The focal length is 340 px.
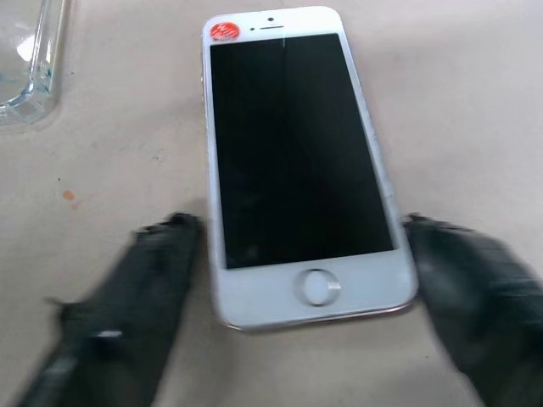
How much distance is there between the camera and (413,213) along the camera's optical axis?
0.345 feet

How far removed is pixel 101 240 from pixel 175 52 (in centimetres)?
8.0

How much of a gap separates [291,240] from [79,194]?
0.238 ft

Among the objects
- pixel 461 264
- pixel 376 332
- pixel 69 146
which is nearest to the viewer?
pixel 461 264

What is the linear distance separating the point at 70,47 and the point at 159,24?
0.04 m

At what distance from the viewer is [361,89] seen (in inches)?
4.84

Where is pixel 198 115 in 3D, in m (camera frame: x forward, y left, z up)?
(0.121, 0.025, 0.032)

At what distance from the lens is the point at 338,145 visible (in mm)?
104

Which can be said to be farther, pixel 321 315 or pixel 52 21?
pixel 52 21

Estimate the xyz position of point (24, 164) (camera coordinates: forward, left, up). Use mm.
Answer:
(115, 85, 13)

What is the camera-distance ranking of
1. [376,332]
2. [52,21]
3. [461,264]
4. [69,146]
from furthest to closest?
[52,21], [69,146], [376,332], [461,264]

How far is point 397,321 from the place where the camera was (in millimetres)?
92

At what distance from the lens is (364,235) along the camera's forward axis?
0.298 ft

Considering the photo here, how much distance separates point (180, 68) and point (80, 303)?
0.10 meters

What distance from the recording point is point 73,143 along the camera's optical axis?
0.391ft

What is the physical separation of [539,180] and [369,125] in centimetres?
5.8

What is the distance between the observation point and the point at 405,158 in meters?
0.11

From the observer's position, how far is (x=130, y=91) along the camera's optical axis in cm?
12.6

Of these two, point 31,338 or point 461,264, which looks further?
point 31,338

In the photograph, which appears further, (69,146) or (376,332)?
(69,146)

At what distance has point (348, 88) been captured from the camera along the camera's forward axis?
11.7 cm

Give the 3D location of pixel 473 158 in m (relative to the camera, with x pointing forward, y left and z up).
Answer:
(0.112, -0.070, 0.015)
